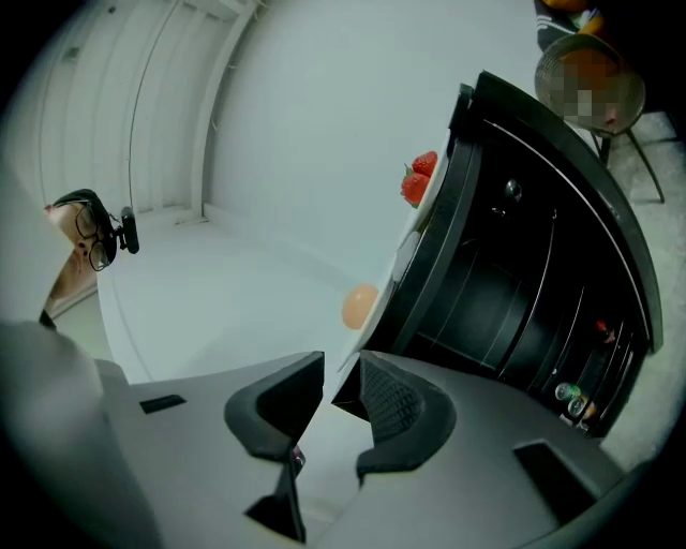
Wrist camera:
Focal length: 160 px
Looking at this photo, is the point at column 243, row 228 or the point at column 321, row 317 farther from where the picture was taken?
point at column 243, row 228
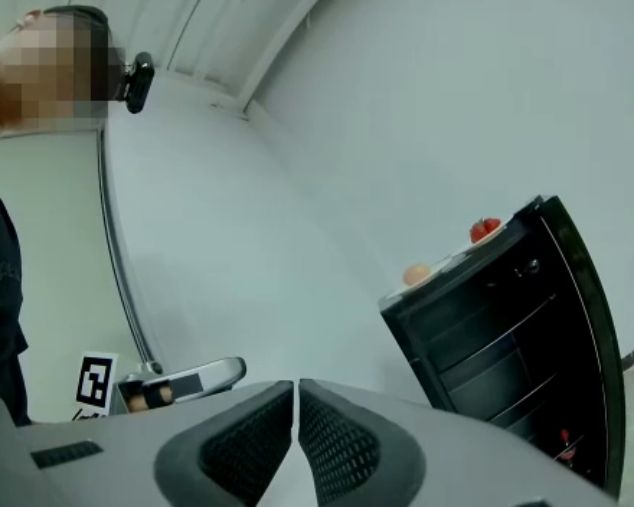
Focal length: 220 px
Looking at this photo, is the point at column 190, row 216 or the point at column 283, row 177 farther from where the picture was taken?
point at column 283, row 177
